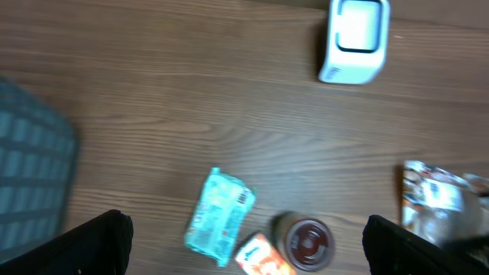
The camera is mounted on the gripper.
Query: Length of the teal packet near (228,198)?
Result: 4.5 inches
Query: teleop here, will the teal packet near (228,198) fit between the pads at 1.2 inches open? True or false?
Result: false
